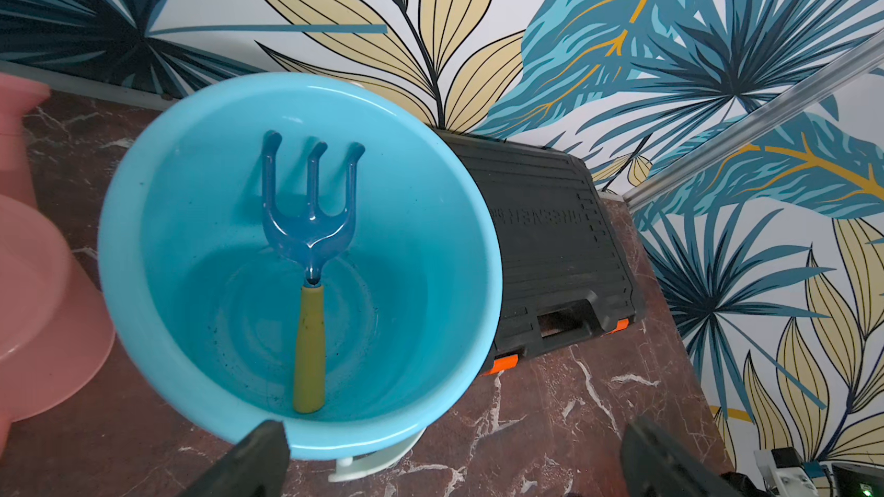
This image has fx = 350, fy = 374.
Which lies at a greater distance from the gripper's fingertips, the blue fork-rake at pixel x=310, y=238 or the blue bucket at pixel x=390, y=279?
the blue bucket
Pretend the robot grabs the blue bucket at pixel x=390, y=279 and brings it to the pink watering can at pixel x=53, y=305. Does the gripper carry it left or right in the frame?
left
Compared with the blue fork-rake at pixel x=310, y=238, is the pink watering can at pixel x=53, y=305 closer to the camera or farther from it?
closer
